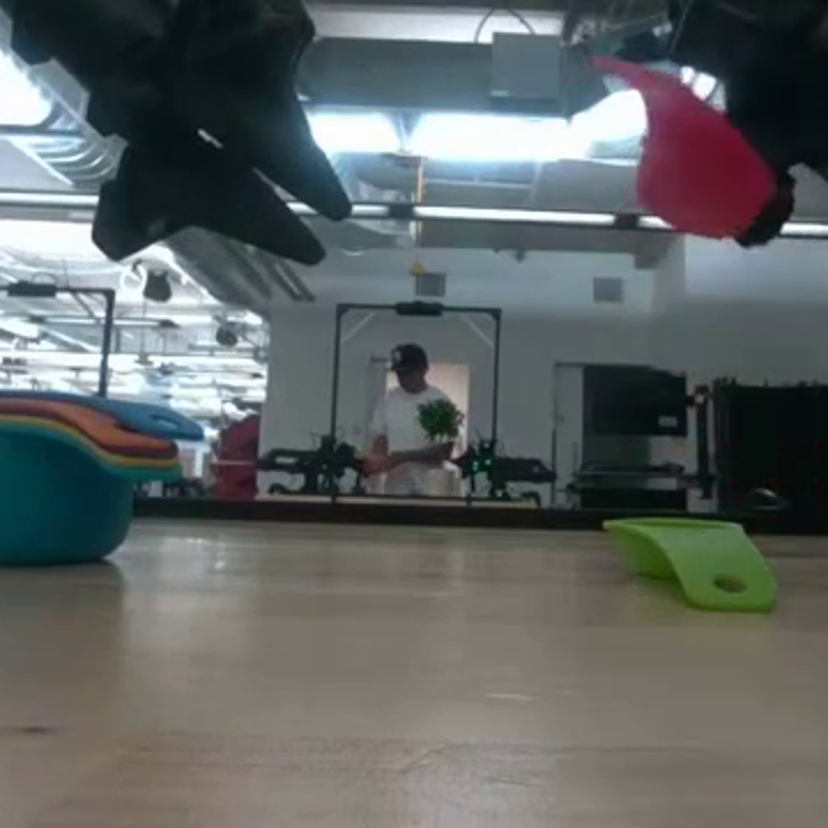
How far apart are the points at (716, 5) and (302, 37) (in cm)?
20.5
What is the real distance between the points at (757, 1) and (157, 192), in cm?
29.8
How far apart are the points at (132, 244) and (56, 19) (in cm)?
10.6
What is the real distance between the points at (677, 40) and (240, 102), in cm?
24.6
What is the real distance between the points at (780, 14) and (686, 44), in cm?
5.1
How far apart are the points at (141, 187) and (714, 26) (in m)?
0.292
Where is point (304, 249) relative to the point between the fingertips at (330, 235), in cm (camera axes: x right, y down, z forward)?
-1.2, 0.4, 0.6
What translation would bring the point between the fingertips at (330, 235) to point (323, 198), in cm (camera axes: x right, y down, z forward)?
0.1, -1.0, -1.9
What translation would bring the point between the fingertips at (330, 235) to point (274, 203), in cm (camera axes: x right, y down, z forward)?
-2.7, -1.7, 1.3
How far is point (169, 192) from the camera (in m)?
0.312
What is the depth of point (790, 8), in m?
0.364
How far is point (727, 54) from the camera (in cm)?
39.7
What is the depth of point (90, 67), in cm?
29.1
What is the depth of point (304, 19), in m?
0.344
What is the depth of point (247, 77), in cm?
29.7
